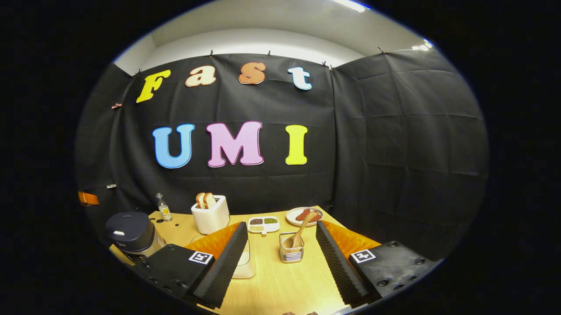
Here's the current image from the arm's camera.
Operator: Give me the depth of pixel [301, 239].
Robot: 399 mm.
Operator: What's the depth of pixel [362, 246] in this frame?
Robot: 74 mm.
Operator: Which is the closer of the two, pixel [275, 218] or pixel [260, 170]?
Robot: Pixel [275, 218].
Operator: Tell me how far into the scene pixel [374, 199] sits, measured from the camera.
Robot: 839 mm.
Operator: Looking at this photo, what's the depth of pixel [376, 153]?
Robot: 873 mm.
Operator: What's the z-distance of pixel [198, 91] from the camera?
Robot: 746 mm.
